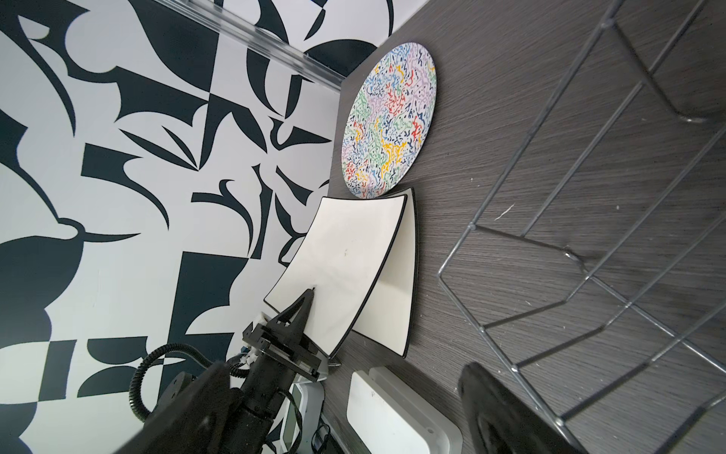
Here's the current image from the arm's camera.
* **tool tip to the white square plate at column 345, row 255:** 300 mm
